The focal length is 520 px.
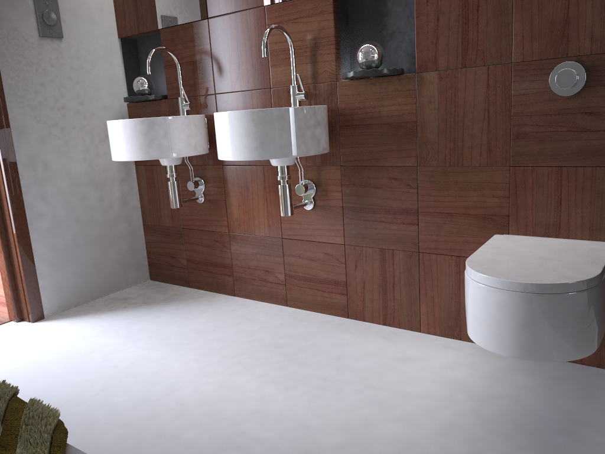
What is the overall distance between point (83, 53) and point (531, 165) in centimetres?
204

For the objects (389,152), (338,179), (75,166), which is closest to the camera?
(389,152)

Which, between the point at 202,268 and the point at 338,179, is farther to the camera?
the point at 202,268

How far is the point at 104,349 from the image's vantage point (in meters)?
2.04

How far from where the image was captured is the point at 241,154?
5.82 feet

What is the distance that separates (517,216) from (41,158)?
1999mm

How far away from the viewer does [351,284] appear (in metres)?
2.13

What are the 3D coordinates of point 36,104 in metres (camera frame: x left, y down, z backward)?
(1.17, -0.54, -2.32)

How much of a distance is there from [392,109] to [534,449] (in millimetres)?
1153

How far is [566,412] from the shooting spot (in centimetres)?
143

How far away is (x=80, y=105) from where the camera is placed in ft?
8.16

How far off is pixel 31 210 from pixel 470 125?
1.88m

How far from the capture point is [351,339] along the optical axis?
6.51 ft

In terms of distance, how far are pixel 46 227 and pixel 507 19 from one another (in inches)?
81.2

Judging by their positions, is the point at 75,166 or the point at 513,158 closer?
the point at 513,158

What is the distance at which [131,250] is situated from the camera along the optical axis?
9.12ft

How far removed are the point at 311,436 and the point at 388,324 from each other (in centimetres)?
76

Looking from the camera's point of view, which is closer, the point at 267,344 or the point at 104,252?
the point at 267,344

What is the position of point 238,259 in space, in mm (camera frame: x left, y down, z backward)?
(299, 154, -2467)

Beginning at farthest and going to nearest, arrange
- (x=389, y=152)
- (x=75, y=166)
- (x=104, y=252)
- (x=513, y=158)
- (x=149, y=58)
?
(x=104, y=252), (x=75, y=166), (x=149, y=58), (x=389, y=152), (x=513, y=158)

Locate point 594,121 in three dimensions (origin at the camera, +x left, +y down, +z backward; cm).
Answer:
(-84, -31, -152)

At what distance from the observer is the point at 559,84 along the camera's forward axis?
152 centimetres

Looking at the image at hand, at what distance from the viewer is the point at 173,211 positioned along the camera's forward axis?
266cm
